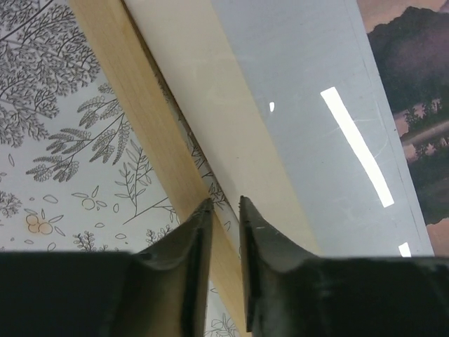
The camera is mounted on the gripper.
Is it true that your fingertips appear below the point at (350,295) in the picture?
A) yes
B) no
B

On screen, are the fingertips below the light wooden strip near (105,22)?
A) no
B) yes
B

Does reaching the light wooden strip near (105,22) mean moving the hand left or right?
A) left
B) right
A

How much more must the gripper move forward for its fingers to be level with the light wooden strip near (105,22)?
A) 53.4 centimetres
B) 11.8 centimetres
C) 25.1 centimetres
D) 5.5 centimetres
D

